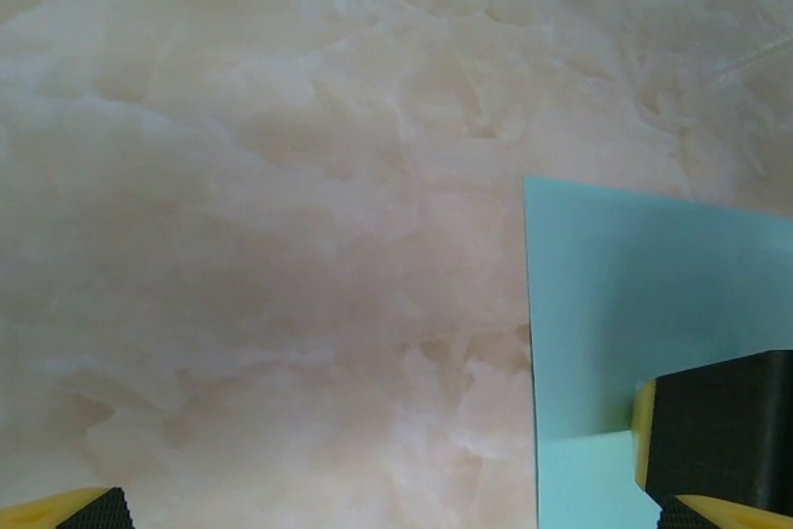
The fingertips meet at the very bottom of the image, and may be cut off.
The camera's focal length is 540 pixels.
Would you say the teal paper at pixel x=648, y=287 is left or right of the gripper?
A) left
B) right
B
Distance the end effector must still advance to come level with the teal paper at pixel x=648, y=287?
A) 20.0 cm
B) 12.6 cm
B
